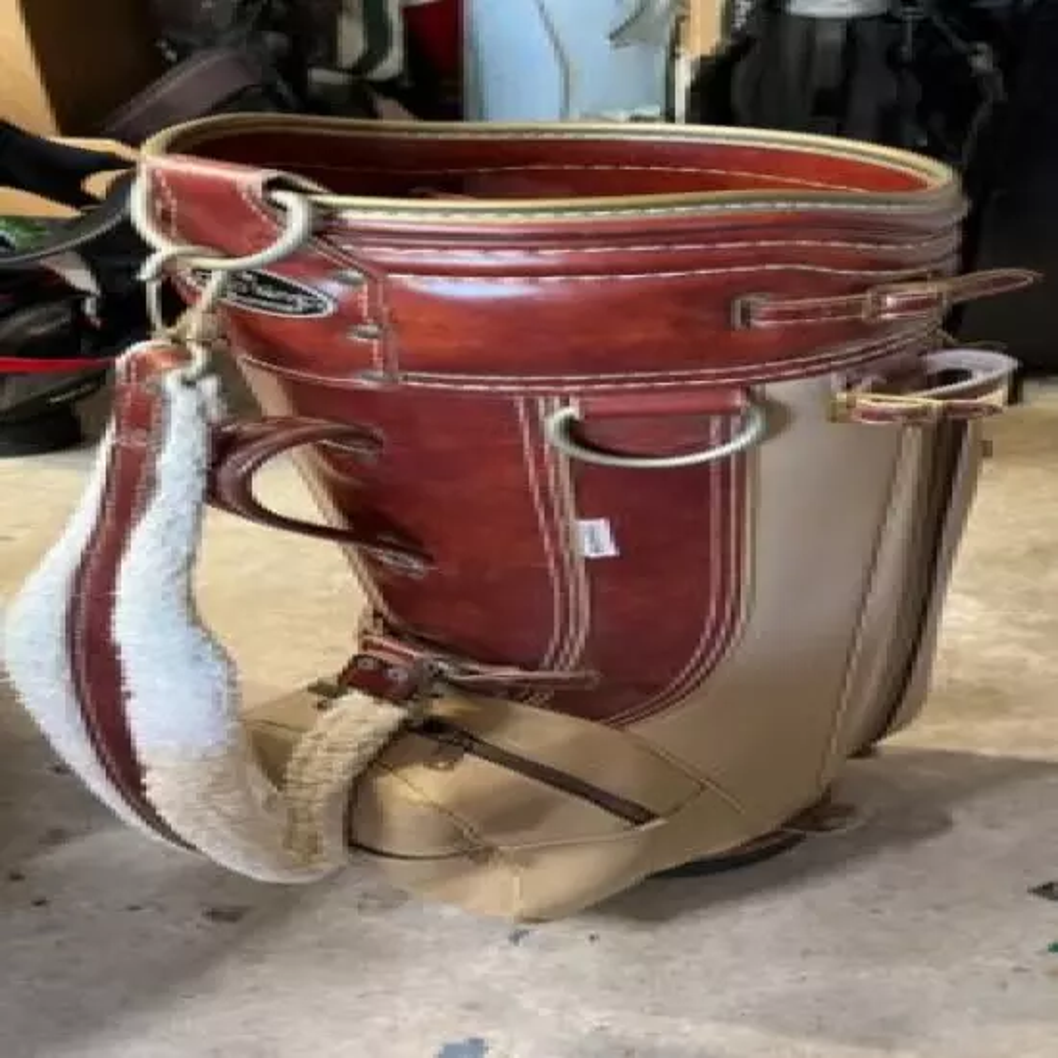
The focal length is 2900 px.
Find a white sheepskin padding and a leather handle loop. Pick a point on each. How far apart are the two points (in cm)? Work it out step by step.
White sheepskin padding: pixel (206, 691), depth ≈ 190.5 cm
Leather handle loop: pixel (279, 441), depth ≈ 191.1 cm
Gap across the image ≈ 17.1 cm
Depth gap = 191.1 - 190.5 = 0.6 cm
Total distance = √(gap across the image² + depth gap²) = √(17.1² + 0.6²) = 17.1 cm
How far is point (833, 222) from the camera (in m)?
1.893
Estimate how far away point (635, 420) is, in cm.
192.1
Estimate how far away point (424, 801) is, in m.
2.034
